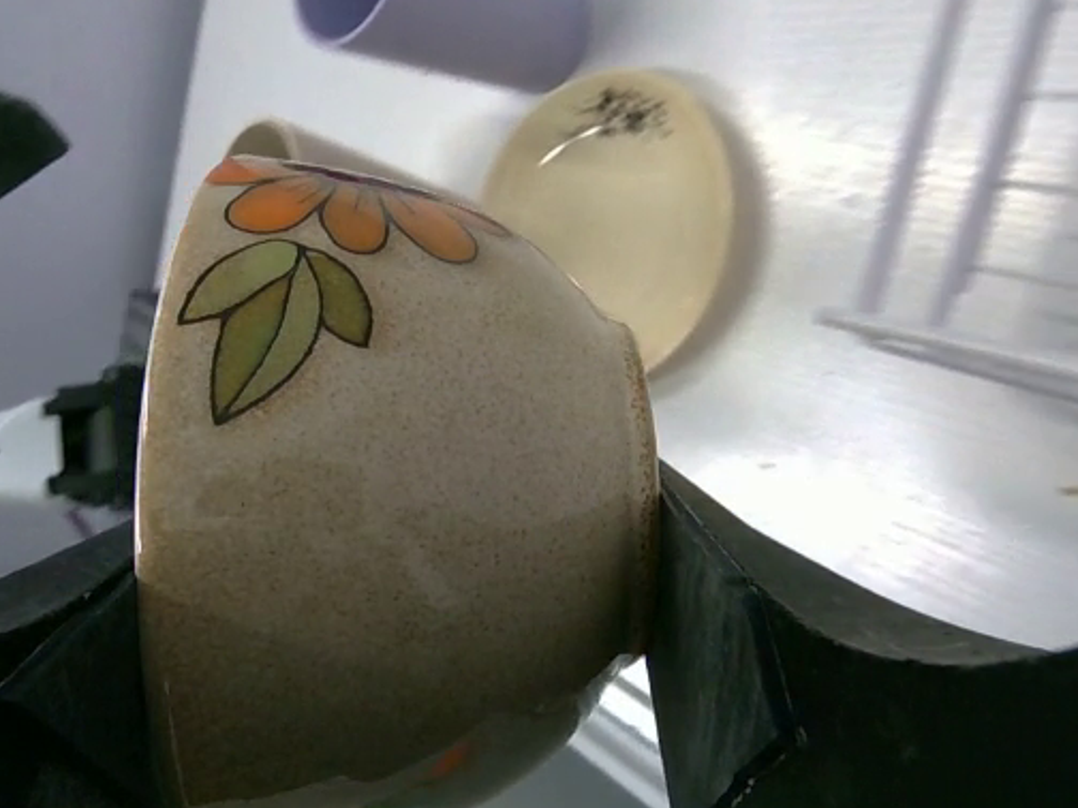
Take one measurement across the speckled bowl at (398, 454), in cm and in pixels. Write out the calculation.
Actual size ≈ 6.5 cm
Opposite edges: (137, 516), (653, 516)
Size in pixels = 653 − 137 = 516 px
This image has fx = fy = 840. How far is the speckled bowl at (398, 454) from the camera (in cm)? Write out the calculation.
Depth = focal length × actual size / size in pixels = 840 × 6.5 / 516 = 10.6 cm
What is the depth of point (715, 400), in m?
0.365
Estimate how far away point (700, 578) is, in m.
0.100
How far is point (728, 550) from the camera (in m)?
0.099
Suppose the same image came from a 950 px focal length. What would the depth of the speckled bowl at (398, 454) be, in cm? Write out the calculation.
Depth = focal length × actual size / size in pixels = 950 × 6.5 / 516 = 12.0 cm
